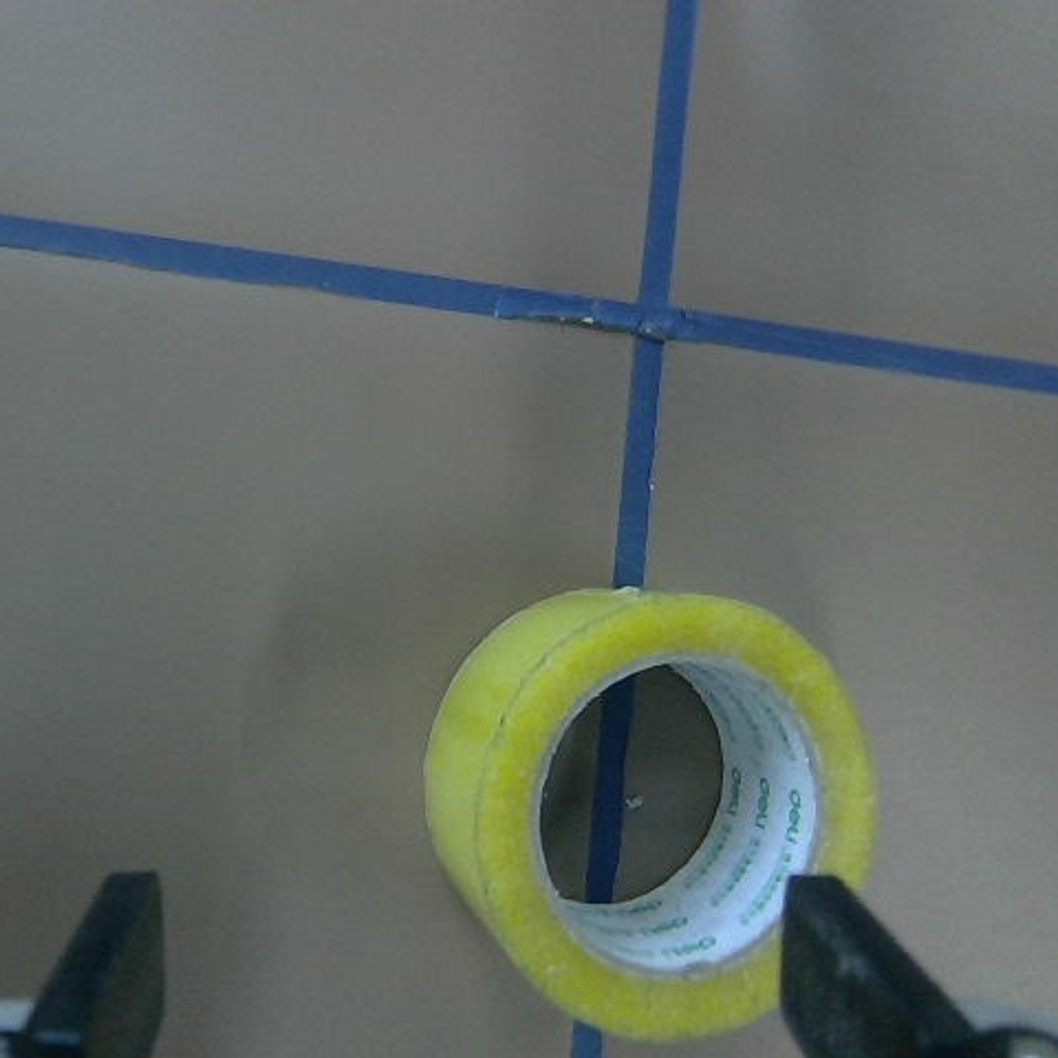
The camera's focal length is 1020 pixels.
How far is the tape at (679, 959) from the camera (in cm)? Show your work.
Physical size ≈ 11.0 cm
Edges: (524, 971), (770, 616)
Size in the image = sqrt((770 - 524)^2 + (971 - 616)^2) = 432 px
Distance from the camera = focal length * physical size / size in the image = 1020 * 11.0 / 432 = 26.0 cm
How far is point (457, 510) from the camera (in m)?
0.30
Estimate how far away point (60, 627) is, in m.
0.28
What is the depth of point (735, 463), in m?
0.32
